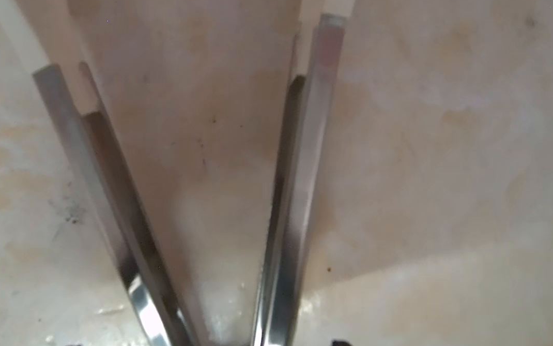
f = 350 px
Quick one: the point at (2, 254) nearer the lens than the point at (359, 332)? yep
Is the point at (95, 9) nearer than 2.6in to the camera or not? nope
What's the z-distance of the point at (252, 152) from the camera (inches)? 4.1in from the camera.
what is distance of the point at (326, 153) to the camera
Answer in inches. It's about 4.3in away.
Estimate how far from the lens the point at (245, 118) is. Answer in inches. Approximately 4.0in.
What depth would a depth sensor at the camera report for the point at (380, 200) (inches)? About 4.6in from the camera.
